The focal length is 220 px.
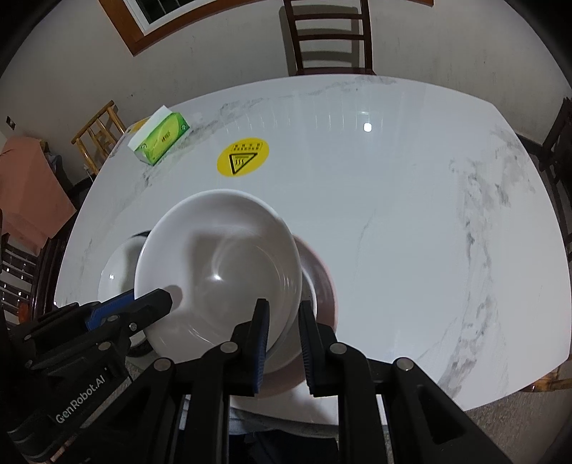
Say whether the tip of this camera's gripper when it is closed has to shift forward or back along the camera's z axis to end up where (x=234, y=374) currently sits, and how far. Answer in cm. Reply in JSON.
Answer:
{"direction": "back", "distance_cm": 6.3}

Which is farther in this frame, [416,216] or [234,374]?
[416,216]

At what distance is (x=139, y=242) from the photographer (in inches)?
11.49

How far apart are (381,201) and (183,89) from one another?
1.283 meters

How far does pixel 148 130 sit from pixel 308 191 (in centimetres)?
40.5

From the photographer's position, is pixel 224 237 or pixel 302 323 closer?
pixel 302 323

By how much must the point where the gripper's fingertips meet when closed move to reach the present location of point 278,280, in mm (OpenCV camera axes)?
(-4, -13, 27)

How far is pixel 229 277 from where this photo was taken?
0.562 feet

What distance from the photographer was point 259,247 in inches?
6.42

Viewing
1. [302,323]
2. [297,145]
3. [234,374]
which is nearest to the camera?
[234,374]

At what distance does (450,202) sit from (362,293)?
7.74 inches

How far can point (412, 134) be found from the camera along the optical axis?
1.014ft

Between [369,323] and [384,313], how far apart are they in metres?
0.021

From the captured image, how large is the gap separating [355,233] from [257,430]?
11.64 inches

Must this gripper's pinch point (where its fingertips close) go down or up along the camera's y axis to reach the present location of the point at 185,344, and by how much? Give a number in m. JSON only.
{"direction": "down", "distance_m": 0.034}

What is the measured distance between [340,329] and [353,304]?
0.031 meters

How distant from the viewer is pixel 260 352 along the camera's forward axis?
0.077m

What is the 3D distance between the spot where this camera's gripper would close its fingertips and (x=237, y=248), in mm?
64

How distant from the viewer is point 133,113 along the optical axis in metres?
1.019

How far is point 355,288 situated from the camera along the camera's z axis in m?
0.239

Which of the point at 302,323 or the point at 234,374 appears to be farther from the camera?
the point at 302,323

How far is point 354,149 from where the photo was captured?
0.317 meters

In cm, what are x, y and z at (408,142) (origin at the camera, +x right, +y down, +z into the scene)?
(21.9, -18.1, 30.3)

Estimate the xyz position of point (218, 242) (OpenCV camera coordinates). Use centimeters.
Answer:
(-4.9, -0.4, 16.6)

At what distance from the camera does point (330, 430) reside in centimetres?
19.5

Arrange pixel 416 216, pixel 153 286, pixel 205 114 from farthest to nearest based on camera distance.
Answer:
pixel 205 114 → pixel 416 216 → pixel 153 286

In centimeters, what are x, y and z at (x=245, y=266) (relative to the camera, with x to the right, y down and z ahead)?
(-2.9, 1.5, 16.9)
